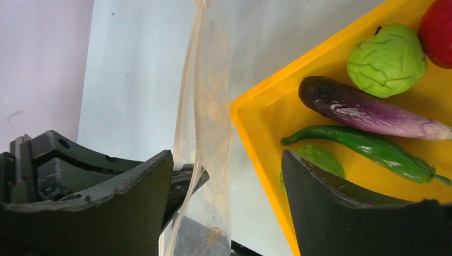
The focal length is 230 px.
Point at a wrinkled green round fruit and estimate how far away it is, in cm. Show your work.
Location: (386, 59)
Endpoints: (370, 38), (407, 90)
Size in the image = √((407 - 370)² + (90 - 38)²) = 64 px
Actual size ≈ 6.2 cm
Distance = focal length × actual size / size in the image = 230 × 6.2 / 64 = 22.3 cm
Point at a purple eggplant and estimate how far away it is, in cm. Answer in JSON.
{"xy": [368, 112], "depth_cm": 24.2}
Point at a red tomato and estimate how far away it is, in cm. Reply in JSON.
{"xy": [440, 32], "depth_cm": 19.8}
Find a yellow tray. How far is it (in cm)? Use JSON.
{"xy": [256, 122], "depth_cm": 32.5}
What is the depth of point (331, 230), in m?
0.079
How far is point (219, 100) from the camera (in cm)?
37.3
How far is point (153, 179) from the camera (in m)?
0.112
